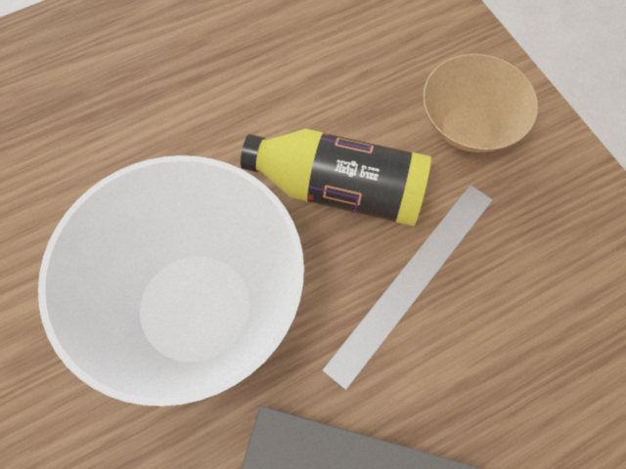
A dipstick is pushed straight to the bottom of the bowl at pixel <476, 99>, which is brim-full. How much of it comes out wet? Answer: 1.7 inches
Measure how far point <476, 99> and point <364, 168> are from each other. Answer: 6.0 inches
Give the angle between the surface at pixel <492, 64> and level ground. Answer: 68°
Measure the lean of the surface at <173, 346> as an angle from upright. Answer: 90°
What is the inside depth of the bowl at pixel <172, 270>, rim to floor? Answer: 3.5 inches
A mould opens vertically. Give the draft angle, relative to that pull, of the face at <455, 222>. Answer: 90°
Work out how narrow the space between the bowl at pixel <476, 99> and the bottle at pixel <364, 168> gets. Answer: 0.8 inches
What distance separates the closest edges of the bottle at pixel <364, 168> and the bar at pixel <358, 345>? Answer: 0.7 inches
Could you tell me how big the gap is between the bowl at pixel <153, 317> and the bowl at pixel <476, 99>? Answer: 6.2 inches
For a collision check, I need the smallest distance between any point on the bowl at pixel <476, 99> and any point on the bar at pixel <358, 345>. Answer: 1.1 inches
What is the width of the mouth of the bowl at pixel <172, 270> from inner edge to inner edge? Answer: 6.5 inches
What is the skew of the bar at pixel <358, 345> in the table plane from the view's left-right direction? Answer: 51°
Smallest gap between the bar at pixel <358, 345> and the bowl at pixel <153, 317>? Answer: 2.3 inches
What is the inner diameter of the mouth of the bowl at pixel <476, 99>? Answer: 3.6 inches
